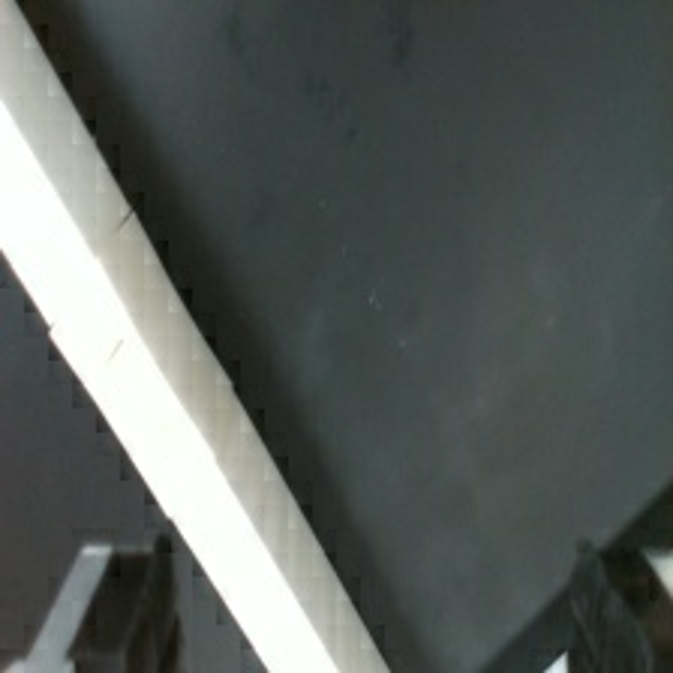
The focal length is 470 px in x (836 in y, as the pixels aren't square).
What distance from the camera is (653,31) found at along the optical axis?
158 mm

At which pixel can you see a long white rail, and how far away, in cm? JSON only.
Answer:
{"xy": [181, 362], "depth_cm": 16.0}

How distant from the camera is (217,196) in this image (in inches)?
6.58

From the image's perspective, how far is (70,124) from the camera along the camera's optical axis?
0.15 metres

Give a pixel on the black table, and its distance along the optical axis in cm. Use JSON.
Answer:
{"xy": [422, 271], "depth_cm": 17.5}

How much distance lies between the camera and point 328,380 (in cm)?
18.3

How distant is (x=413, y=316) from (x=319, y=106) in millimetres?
55

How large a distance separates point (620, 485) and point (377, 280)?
11.4cm

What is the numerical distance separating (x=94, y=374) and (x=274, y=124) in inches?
2.86

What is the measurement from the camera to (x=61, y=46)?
0.15m

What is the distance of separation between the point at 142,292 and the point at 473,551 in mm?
143

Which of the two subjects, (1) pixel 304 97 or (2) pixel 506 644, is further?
(2) pixel 506 644

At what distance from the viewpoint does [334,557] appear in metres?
0.20

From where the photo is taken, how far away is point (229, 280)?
0.17m

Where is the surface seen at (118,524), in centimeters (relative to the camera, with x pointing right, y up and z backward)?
(-9.1, -4.5, -19.5)

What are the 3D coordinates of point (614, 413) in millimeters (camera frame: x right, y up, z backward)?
(108, -18, -189)

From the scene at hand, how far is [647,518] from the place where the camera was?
0.20 m

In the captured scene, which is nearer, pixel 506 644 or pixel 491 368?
pixel 491 368

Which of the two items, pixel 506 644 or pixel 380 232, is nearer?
pixel 380 232
